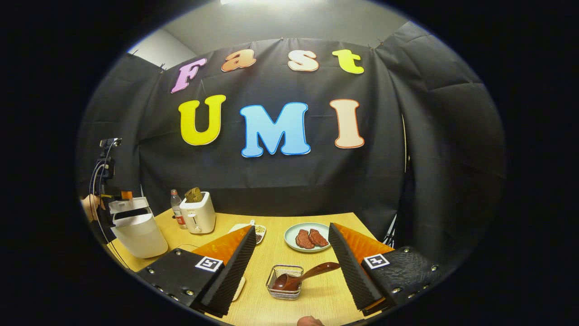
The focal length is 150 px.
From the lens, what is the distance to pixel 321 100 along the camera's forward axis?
2.323 ft

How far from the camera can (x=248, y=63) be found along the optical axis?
26.54 inches

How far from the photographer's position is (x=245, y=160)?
73.6 centimetres

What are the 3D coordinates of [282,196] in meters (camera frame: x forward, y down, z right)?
(0.752, 0.188, -0.040)

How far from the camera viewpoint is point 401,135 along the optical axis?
0.661 metres

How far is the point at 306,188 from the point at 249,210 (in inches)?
13.74

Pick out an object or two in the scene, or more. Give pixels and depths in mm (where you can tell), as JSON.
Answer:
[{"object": "wire chopstick holder", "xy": [284, 281]}, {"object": "clear bottle", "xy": [177, 209]}, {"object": "wooden spoon", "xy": [301, 275]}, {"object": "rice cooker", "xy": [138, 231]}, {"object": "wooden table", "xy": [316, 294]}, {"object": "white toaster", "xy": [197, 217], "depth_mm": 503}]

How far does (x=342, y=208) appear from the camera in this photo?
2.460 ft

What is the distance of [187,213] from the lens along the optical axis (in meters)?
0.480

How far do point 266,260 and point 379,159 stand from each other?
777 mm

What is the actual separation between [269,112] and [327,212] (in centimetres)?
69.0

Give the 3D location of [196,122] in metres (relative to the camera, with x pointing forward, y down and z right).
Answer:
(0.697, -0.290, -0.546)

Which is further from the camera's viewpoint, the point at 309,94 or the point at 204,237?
the point at 309,94

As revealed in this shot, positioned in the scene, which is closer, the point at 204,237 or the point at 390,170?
the point at 204,237

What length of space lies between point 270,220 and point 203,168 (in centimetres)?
49.4

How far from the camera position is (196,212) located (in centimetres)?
50.1

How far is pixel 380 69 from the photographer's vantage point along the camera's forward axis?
2.075ft

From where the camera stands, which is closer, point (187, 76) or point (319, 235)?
point (319, 235)
